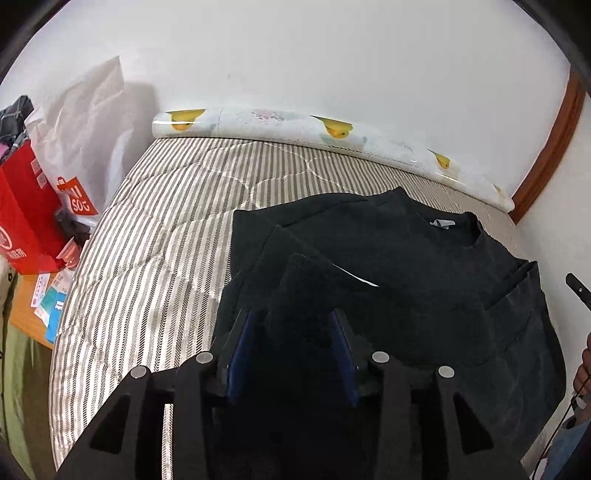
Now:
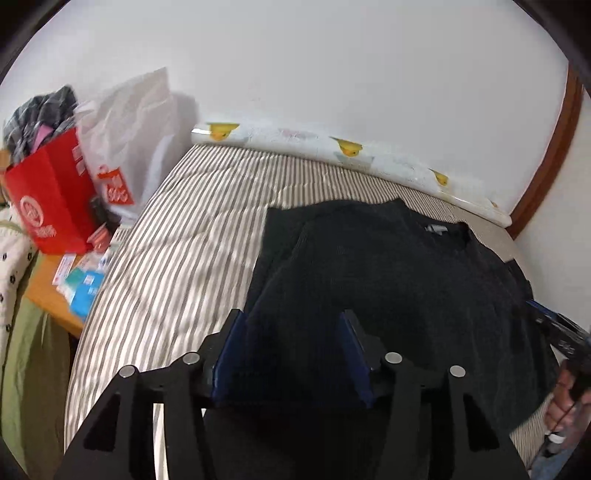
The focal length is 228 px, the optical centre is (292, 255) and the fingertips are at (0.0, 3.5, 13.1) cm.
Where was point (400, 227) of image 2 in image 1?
[402, 223]
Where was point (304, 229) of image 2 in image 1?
[287, 234]
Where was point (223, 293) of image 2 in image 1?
[184, 331]
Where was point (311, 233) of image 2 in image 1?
[297, 238]
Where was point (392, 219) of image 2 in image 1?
[394, 214]
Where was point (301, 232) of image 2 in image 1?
[282, 239]
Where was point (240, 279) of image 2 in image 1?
[204, 314]
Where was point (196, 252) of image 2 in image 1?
[151, 278]
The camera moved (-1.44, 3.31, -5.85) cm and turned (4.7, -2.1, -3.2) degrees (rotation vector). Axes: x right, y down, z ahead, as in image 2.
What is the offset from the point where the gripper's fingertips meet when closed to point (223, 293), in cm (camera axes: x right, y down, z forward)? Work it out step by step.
In image 1: (184, 331)
Lens distortion: too large to triangulate
Depth by eye ~ 20.3 cm
Right of the camera ~ -6.4 cm
Down from the camera ~ 3.5 cm
From the fingertips = (right, down, depth) - fingertips = (-6.4, 3.5, 20.3) - (0.0, 3.5, 13.1) = (-6.4, 0.0, 7.2) cm
Between the fingers? no
